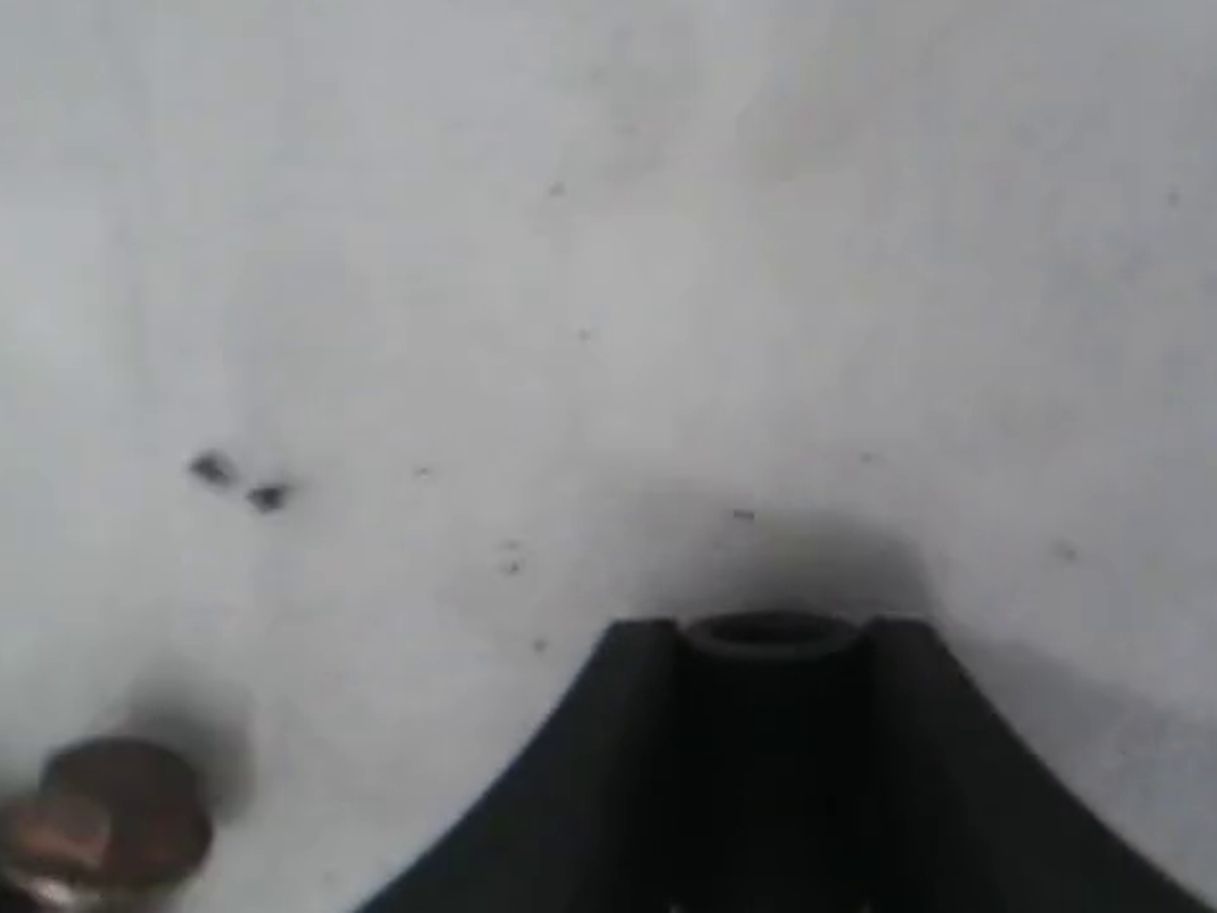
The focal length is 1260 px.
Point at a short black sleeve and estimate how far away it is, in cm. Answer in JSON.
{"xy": [768, 811], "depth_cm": 10.4}
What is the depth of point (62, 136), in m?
0.13
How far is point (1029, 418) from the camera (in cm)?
11.8
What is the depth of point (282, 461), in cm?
12.9
